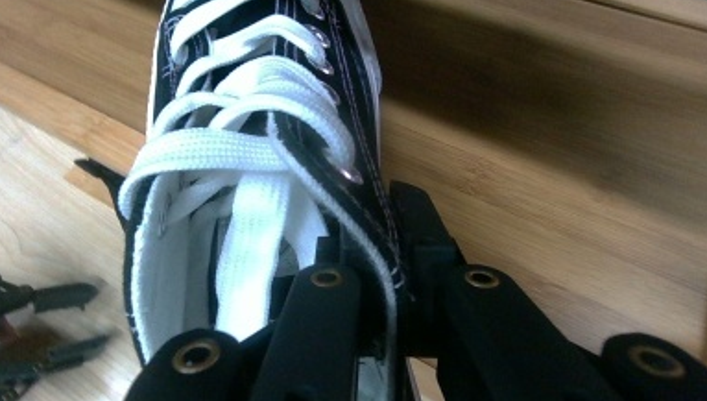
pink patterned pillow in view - nope
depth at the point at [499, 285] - 2.9 inches
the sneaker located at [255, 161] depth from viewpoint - 3.4 inches
